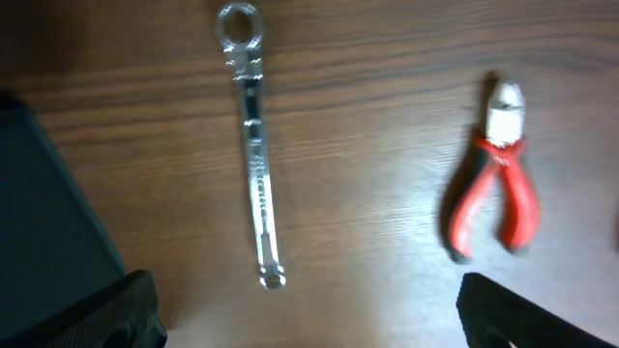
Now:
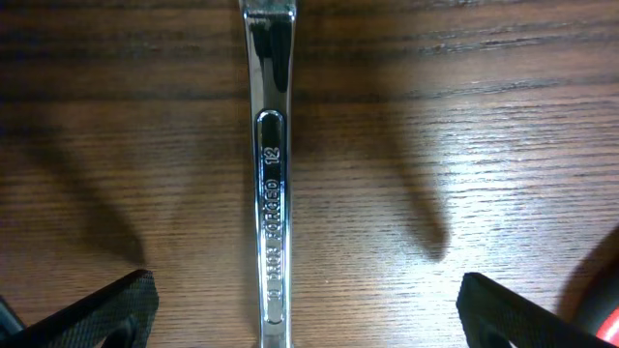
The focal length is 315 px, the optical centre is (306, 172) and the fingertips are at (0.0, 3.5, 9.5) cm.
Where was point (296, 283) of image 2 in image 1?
[277, 217]
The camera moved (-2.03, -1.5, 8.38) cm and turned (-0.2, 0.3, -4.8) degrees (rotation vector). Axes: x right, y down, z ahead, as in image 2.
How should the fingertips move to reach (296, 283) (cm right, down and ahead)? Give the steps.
Same point in image 1: (277, 217)
Lens distortion: small
With the camera's turn undone = (277, 217) rotated by (0.2, -0.3, 4.8) degrees = (272, 213)
Shift in y = 213 - 283 = -70 px
Pixels from centre = 213 - 172 = 41 px
Depth = (focal length × move down - pixels from centre × move ahead) / shift = (315 × (-1.5) - 41 × 8.38) / (-70) = (-472.5 - 343.58) / (-70) = -816.08 / (-70) = 11.7 cm
Right of the camera = (x - centre x) × depth / focal length = (296 - 306) × 11.7 / 315 = -0.4 cm
Down from the camera = (y - centre y) × depth / focal length = (283 - 172) × 11.7 / 315 = 4.1 cm
Offset = (right, down, depth) - fingertips = (-0.4, 4.1, 11.7) - (0.0, 3.5, 9.5) = (-0.4, 0.6, 2.2) cm
Between the fingers? no
